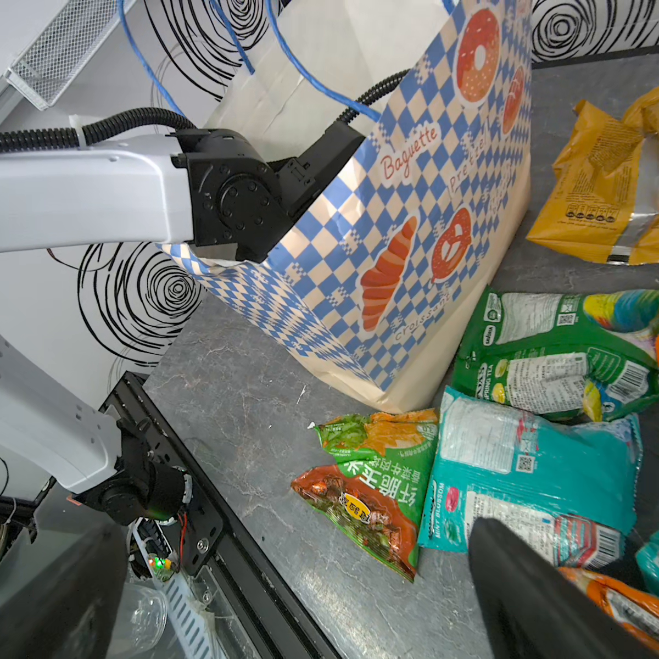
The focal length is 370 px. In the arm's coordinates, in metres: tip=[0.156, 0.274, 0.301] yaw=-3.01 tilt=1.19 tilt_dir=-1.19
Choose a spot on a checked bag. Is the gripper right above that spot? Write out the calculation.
Checked bag: at (408, 257)
Where the gripper would land: (486, 597)
Offset right in the picture ≈ 0.031 m (measured parallel to the ground, though from here the point appears left of the landing spot)
Offset up in the picture ≈ 0.180 m
Picture right, in the arm's axes = (cos(yaw), sin(yaw)) = (cos(-3.01), sin(-3.01)) = (-0.991, -0.131)
Picture up, in the arm's axes = (-sin(yaw), cos(yaw)) = (0.131, -0.991)
Move = offset right × picture right + offset up × picture up = 0.031 × (-0.991, -0.131) + 0.180 × (0.131, -0.991) = (-0.007, -0.182) m
New position = tip + move = (0.156, 0.274) + (-0.007, -0.182) = (0.149, 0.092) m
Distance to move = √((-0.007)² + (-0.182)²) = 0.182 m
Lined up (within 0.02 m)? 0.182 ≥ 0.02, so no
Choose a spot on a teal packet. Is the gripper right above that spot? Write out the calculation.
Teal packet: at (533, 479)
Where the gripper would land: (486, 597)
Offset right in the picture ≈ 0.059 m
Offset up in the picture ≈ 0.061 m
Picture right, in the arm's axes = (cos(yaw), sin(yaw)) = (cos(-3.01), sin(-3.01)) = (-0.991, -0.131)
Picture up, in the arm's axes = (-sin(yaw), cos(yaw)) = (0.131, -0.991)
Move = offset right × picture right + offset up × picture up = 0.059 × (-0.991, -0.131) + 0.061 × (0.131, -0.991) = (-0.050, -0.068) m
New position = tip + move = (0.156, 0.274) + (-0.050, -0.068) = (0.106, 0.206) m
Distance to move = √((-0.050)² + (-0.068)²) = 0.084 m
Lined up (within 0.02 m)? 0.084 ≥ 0.02, so no
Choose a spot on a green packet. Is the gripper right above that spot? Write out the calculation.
Green packet: at (551, 353)
Where the gripper would land: (486, 597)
Offset right in the picture ≈ 0.103 m
Offset up in the picture ≈ 0.147 m
Picture right, in the arm's axes = (cos(yaw), sin(yaw)) = (cos(-3.01), sin(-3.01)) = (-0.991, -0.131)
Picture up, in the arm's axes = (-sin(yaw), cos(yaw)) = (0.131, -0.991)
Move = offset right × picture right + offset up × picture up = 0.103 × (-0.991, -0.131) + 0.147 × (0.131, -0.991) = (-0.083, -0.159) m
New position = tip + move = (0.156, 0.274) + (-0.083, -0.159) = (0.073, 0.115) m
Distance to move = √((-0.083)² + (-0.159)²) = 0.179 m
Lined up (within 0.02 m)? 0.179 ≥ 0.02, so no
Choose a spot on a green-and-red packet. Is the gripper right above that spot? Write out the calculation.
Green-and-red packet: at (368, 490)
Where the gripper would land: (486, 597)
Offset right in the picture ≈ -0.067 m
Offset up in the picture ≈ 0.073 m
Picture right, in the arm's axes = (cos(yaw), sin(yaw)) = (cos(-3.01), sin(-3.01)) = (-0.991, -0.131)
Picture up, in the arm's axes = (-sin(yaw), cos(yaw)) = (0.131, -0.991)
Move = offset right × picture right + offset up × picture up = -0.067 × (-0.991, -0.131) + 0.073 × (0.131, -0.991) = (0.076, -0.064) m
New position = tip + move = (0.156, 0.274) + (0.076, -0.064) = (0.232, 0.210) m
Distance to move = √(0.076² + (-0.064)²) = 0.099 m
Lined up (within 0.02 m)? 0.099 ≥ 0.02, so no
